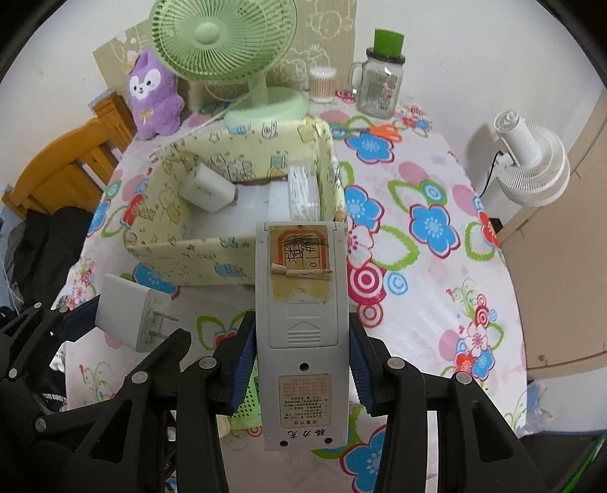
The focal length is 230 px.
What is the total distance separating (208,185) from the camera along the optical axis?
9.52 inches

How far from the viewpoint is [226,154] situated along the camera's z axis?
0.252m

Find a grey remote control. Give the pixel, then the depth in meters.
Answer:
[302,326], 0.103 meters

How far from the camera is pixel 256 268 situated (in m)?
0.108

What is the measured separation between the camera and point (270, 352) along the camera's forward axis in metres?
0.099

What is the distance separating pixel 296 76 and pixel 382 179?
344mm

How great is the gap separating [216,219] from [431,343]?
0.981 ft

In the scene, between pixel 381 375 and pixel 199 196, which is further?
pixel 199 196

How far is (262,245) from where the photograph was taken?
0.110m

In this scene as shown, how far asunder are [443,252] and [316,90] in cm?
39.1

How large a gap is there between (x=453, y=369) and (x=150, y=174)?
55.2 cm

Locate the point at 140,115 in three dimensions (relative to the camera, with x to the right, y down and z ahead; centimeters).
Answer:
(-34.4, -30.7, 33.8)

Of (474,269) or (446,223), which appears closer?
(474,269)

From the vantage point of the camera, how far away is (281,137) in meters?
0.240

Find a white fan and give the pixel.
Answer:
[531,167]

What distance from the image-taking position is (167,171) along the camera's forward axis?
0.225 m

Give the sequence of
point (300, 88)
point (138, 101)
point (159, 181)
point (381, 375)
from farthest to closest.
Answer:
point (300, 88) → point (138, 101) → point (159, 181) → point (381, 375)

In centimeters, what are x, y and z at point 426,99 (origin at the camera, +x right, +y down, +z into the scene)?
(33.4, -43.0, 44.9)

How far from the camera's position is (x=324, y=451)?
177 mm
